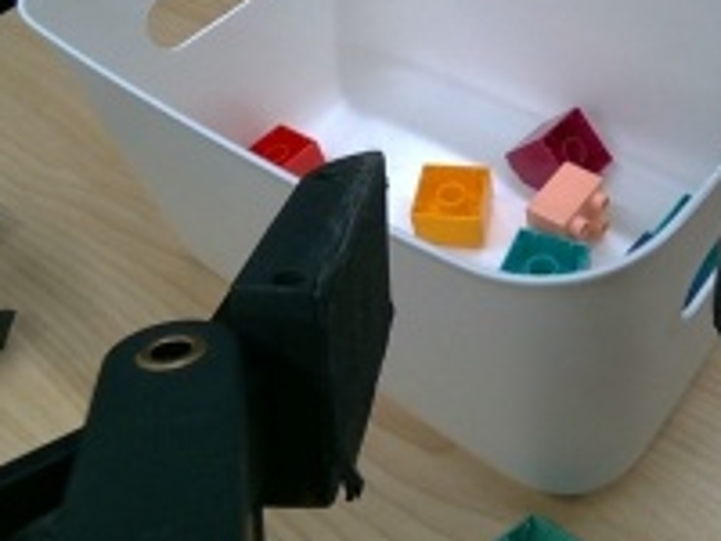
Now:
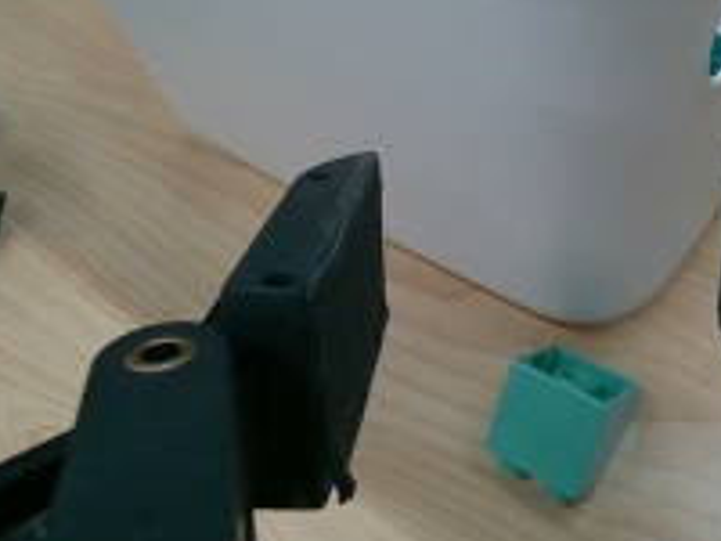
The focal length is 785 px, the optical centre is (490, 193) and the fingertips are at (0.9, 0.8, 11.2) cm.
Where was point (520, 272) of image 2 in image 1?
[502, 439]
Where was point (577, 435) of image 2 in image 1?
out of view
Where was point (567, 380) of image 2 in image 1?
out of view
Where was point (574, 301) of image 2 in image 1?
[552, 471]
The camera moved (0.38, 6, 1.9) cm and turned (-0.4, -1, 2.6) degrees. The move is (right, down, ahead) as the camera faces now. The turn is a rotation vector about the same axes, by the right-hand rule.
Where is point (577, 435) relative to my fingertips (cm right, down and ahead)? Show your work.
Same point in image 1: out of view, so can't triangulate
Estimated depth: about 21.5 cm
Right of the camera = (x - centre x) * depth / focal length = (577 - 490) * 21.5 / 785 = 2.4 cm
Down from the camera = (y - centre y) * depth / focal length = (435 - 193) * 21.5 / 785 = 6.6 cm
From the fingertips = (right, down, depth) - fingertips = (2.4, 6.6, 21.5) - (0.9, 0.8, 11.2) = (1.5, 5.8, 10.3) cm
Between the fingers? no
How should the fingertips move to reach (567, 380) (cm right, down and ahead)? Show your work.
Same point in image 1: out of view, so can't triangulate
Estimated depth: about 23.6 cm
Right of the camera = (x - centre x) * depth / focal length = (567 - 490) * 23.6 / 785 = 2.3 cm
Down from the camera = (y - centre y) * depth / focal length = (380 - 193) * 23.6 / 785 = 5.6 cm
From the fingertips = (right, down, depth) - fingertips = (2.3, 5.6, 23.6) - (0.9, 0.8, 11.2) = (1.4, 4.8, 12.4) cm
Between the fingers? no
